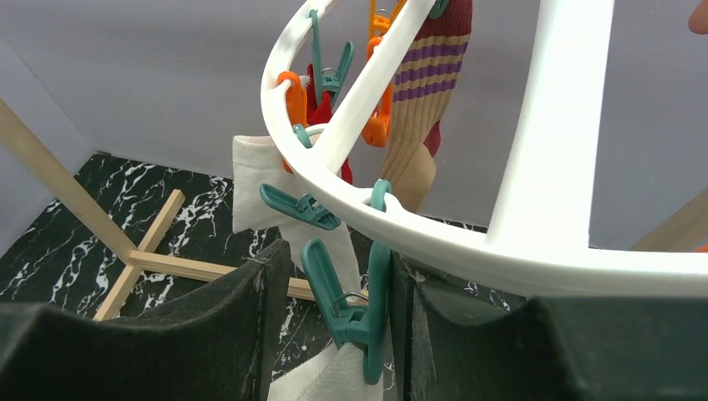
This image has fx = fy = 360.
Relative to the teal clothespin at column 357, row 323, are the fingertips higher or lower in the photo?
Higher.

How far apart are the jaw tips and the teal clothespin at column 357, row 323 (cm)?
Roughly 3.4 cm.

